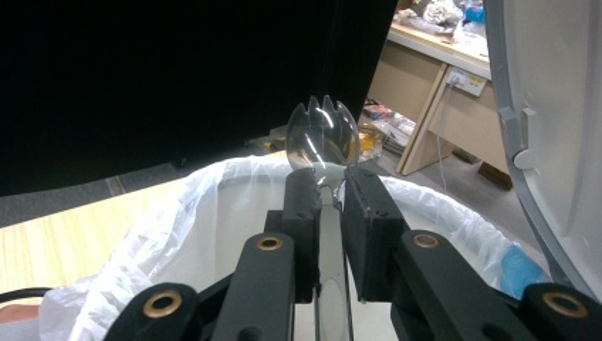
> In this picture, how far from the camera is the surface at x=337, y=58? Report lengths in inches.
51.2 inches.
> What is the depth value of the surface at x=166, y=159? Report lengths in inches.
52.1 inches.
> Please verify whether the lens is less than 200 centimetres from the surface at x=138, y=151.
Yes.
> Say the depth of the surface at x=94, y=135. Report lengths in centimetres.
110.3 centimetres.
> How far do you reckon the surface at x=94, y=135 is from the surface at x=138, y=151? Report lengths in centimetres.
16.5 centimetres.
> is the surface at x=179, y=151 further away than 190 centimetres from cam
No.
